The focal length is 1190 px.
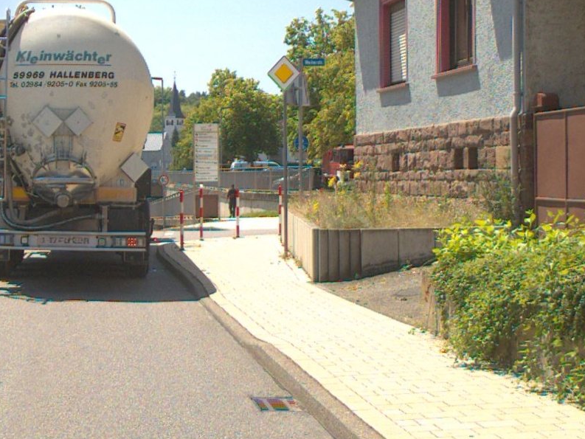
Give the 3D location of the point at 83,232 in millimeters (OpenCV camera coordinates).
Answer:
(-2786, 164, 15728)

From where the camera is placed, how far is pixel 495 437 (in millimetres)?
6665

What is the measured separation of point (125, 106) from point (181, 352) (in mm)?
5972

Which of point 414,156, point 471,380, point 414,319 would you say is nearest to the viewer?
point 471,380

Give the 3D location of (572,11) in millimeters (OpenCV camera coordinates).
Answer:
(3689, -2636, 16182)

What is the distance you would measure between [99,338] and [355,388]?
4183 mm

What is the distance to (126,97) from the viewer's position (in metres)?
15.9

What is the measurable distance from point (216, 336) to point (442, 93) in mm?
8893

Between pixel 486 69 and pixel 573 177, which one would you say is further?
pixel 486 69

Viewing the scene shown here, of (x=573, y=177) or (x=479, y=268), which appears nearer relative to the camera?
(x=479, y=268)

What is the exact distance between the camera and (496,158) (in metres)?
17.2

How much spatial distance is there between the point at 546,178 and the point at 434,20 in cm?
502

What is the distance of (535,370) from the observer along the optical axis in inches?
325

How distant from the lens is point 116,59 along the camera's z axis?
15.8 meters

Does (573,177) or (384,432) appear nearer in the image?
(384,432)

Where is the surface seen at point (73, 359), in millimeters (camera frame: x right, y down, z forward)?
(-1877, 1147, 10134)

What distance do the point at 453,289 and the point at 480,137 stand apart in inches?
318

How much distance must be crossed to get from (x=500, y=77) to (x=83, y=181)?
19.9ft

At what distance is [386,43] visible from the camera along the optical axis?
22950mm

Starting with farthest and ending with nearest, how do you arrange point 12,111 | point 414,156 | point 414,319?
point 414,156, point 12,111, point 414,319

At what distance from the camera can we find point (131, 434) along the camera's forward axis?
23.7 ft

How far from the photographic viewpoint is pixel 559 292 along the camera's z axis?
7.99 meters

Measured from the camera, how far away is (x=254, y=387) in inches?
355
